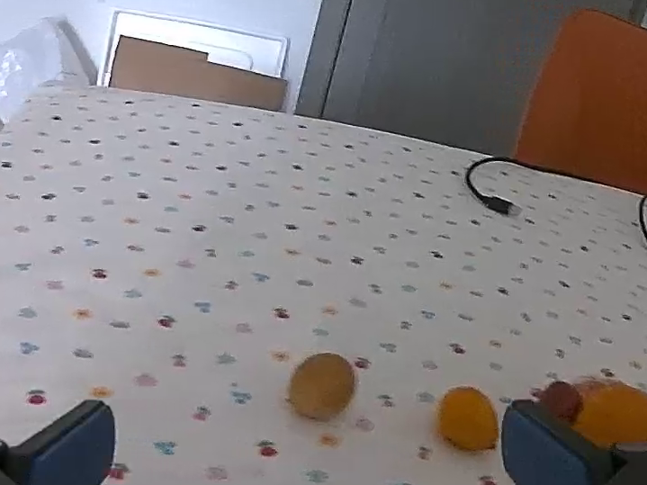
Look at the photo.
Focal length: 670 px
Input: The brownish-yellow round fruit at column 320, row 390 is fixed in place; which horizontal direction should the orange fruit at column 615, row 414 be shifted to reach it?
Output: left
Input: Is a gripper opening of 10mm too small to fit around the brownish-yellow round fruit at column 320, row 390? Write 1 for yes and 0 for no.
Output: 1
